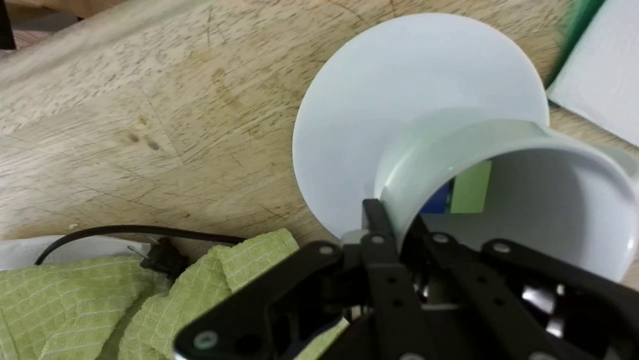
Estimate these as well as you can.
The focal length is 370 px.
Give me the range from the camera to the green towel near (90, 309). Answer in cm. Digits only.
25.4
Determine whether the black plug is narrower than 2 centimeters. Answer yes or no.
no
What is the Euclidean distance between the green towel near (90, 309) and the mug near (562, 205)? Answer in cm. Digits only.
29.4
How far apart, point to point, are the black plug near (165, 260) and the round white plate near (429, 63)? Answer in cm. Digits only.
23.3
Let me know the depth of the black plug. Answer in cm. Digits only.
27.7
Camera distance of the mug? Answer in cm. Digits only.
16.8
